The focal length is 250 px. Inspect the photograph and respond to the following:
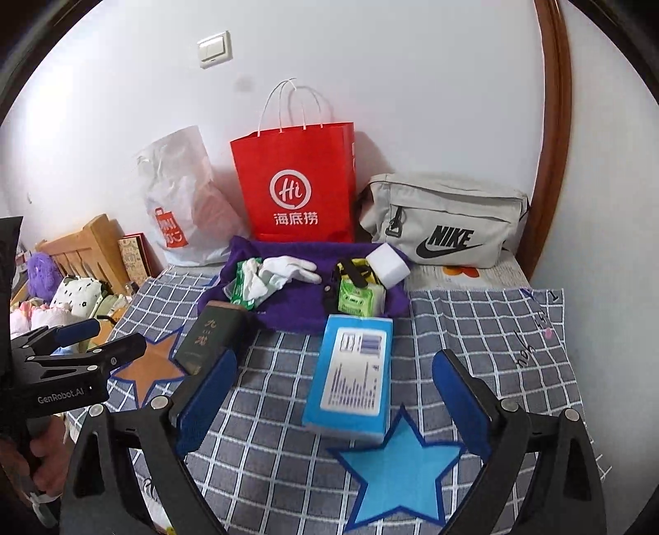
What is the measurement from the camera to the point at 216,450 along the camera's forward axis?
24.7 cm

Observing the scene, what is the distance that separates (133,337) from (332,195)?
41.4 cm

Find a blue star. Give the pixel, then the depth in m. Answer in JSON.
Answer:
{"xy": [400, 461], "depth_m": 0.232}

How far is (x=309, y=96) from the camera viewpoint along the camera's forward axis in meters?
0.443

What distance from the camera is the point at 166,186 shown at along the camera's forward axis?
40.3 cm

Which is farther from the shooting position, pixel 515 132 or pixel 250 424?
pixel 515 132

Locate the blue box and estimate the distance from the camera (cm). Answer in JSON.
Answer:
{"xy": [354, 371], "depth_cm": 27.9}

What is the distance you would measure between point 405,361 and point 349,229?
28.8cm

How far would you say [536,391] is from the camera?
0.259 meters

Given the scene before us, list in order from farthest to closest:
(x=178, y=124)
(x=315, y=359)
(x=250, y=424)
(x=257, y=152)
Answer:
(x=178, y=124) > (x=257, y=152) > (x=315, y=359) > (x=250, y=424)

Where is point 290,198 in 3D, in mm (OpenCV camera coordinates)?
(-89, -163, 482)

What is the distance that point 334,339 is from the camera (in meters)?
0.317

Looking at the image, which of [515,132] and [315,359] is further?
[515,132]

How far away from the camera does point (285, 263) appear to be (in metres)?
0.443

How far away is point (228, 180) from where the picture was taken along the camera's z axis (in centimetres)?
58.6

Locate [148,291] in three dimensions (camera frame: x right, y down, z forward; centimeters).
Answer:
(-44.9, 2.9, 49.2)

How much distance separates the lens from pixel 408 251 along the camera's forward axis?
0.493 meters

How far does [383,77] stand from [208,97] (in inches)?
16.31

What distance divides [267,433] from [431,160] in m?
0.604
